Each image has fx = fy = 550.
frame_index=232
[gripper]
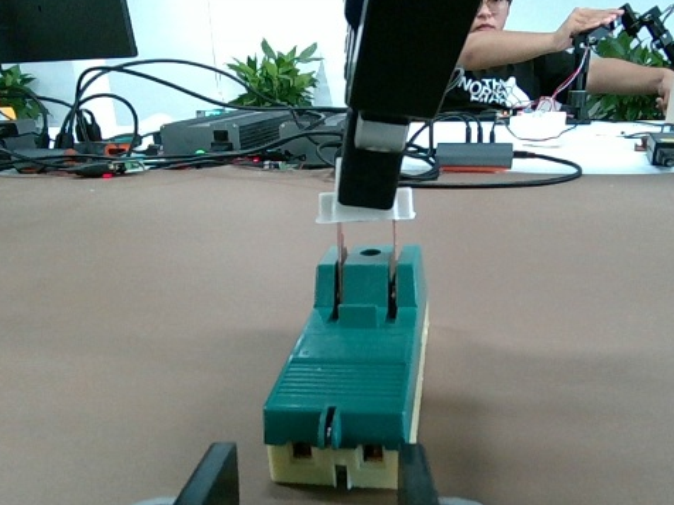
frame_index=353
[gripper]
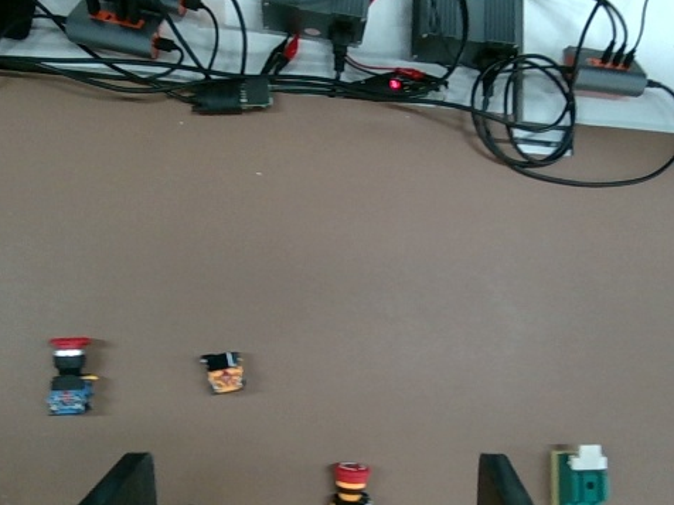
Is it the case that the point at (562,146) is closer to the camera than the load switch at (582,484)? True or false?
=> False.
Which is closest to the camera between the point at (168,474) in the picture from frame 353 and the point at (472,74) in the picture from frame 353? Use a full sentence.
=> Looking at the point at (168,474) in the picture from frame 353 and the point at (472,74) in the picture from frame 353, what sits nearer the lens is the point at (168,474) in the picture from frame 353.
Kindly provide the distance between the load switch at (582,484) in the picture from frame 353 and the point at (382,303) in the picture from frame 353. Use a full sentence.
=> The 3D distance between the load switch at (582,484) in the picture from frame 353 and the point at (382,303) in the picture from frame 353 comes to 29.3 cm.
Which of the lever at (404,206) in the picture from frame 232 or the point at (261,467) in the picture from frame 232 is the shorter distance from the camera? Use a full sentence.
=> Of the lever at (404,206) in the picture from frame 232 and the point at (261,467) in the picture from frame 232, the one in front from the camera's view is the point at (261,467) in the picture from frame 232.
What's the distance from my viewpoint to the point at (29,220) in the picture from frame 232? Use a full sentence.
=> From the look of it, the point at (29,220) in the picture from frame 232 is 51.7 cm from the camera.
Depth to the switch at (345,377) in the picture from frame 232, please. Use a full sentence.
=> The distance from the camera to the switch at (345,377) in the picture from frame 232 is 17.2 cm.
